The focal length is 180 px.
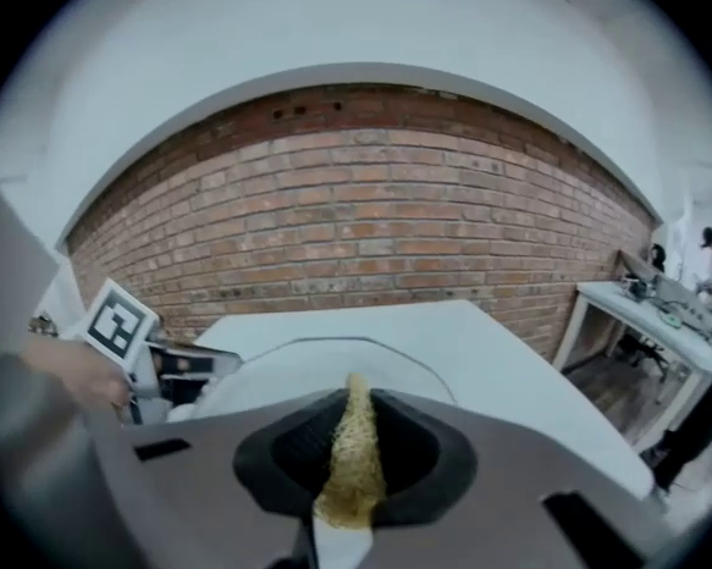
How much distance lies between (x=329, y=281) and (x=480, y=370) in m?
0.508

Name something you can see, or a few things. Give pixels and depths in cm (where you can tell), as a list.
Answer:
- lid (299, 374): 30.5 cm
- sponge (349, 452)

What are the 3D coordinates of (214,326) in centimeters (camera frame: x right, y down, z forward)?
(-44.0, 12.4, 48.5)

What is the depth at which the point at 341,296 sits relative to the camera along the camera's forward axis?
65.0 centimetres

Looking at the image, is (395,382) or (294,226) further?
(294,226)

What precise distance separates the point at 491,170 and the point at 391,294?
590 mm

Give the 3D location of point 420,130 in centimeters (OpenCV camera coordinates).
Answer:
(20.2, -50.1, 48.4)

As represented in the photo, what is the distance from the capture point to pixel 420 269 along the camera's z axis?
2.046 ft

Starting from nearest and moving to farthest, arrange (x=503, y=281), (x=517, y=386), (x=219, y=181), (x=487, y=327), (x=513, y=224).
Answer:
(x=517, y=386)
(x=487, y=327)
(x=219, y=181)
(x=513, y=224)
(x=503, y=281)

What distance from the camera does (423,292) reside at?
649 millimetres

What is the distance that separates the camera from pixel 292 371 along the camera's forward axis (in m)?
0.312

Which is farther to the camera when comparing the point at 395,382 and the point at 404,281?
the point at 404,281

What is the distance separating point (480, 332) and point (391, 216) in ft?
1.391

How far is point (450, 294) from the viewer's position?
65.2 cm

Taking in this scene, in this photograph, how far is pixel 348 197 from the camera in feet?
1.812

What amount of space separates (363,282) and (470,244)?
41.5cm

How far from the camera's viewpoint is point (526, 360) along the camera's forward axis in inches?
10.24

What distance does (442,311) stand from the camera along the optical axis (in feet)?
1.595
